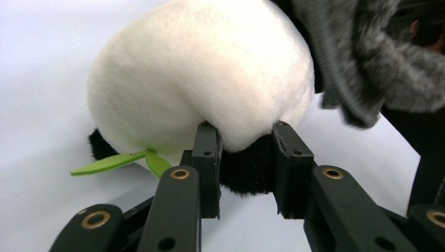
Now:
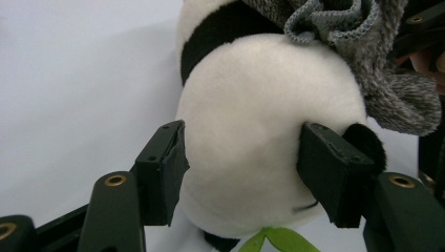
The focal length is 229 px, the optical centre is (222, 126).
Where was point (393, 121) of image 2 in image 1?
moved
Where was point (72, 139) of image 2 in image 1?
[47, 73]
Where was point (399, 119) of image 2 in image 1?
moved
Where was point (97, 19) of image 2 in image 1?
out of view
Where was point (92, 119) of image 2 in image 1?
[75, 61]
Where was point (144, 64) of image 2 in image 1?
hidden
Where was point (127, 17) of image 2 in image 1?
out of view
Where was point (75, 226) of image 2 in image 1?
on the gripper
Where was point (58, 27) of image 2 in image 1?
out of view
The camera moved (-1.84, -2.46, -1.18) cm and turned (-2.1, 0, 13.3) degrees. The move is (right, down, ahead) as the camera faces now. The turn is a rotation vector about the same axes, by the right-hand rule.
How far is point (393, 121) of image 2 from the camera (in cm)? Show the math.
In image 1: it moved, so can't triangulate
Estimated depth ≈ 15.6 cm
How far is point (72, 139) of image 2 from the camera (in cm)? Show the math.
In image 1: (47, 73)
Lens distortion: small
Corrected for the turn = (47, 73) rotated by (2.1, 0, -13.3) degrees = (37, 106)
Shift in x = 37 - 72 = -35 px
Pixels from centre = 37 - 222 = -185 px
Depth = (focal length × move right - pixels from centre × move ahead) / shift = (229 × (-1.84) - (-185) × (-1.18)) / (-35) = (-421.36 - 218.3) / (-35) = -639.66 / (-35) = 18.3 cm
